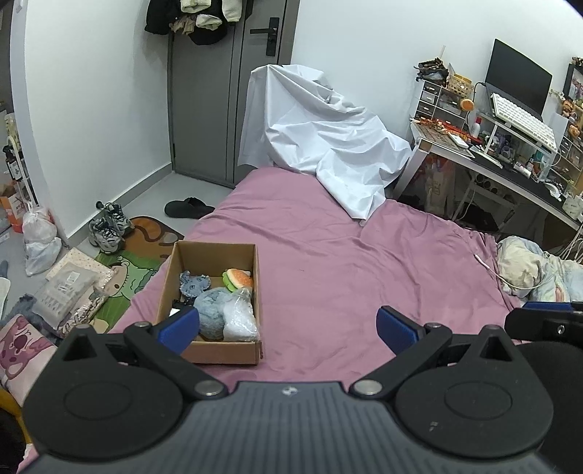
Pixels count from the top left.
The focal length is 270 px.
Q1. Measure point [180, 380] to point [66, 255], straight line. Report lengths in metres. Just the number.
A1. 1.481

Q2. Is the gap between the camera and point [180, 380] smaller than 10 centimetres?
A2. yes

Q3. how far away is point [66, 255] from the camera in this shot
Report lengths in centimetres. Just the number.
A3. 104.4

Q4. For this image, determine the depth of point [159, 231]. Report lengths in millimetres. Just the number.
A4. 1322

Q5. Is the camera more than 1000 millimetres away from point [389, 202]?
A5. no

